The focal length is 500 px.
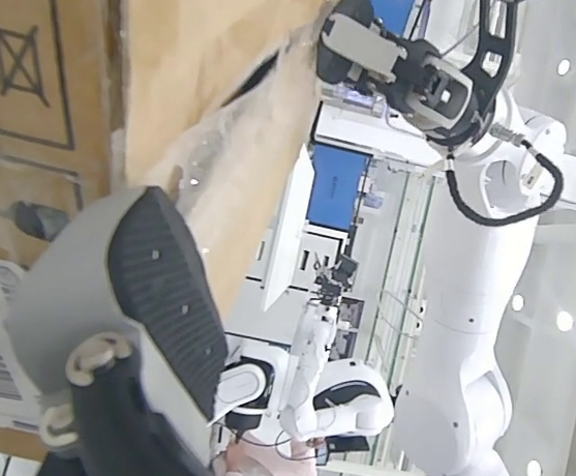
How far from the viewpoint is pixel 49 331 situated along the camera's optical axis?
85mm

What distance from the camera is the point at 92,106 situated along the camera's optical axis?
8.5 cm

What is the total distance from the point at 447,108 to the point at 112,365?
31.1 cm

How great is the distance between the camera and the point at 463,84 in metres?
0.335

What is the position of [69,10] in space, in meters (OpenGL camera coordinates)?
(-0.031, 0.033, -0.076)

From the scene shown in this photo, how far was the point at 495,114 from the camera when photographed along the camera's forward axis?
0.377m

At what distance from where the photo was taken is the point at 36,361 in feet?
0.280

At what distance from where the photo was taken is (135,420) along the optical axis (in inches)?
3.02

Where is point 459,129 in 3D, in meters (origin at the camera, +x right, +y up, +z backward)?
(0.130, 0.083, -0.359)

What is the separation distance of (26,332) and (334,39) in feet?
0.815

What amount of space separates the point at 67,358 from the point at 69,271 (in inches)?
0.53

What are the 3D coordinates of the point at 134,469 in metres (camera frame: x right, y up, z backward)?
(-0.020, -0.031, -0.074)

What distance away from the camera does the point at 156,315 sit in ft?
0.301

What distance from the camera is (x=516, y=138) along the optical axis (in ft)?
1.215

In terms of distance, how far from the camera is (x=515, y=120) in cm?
38.5
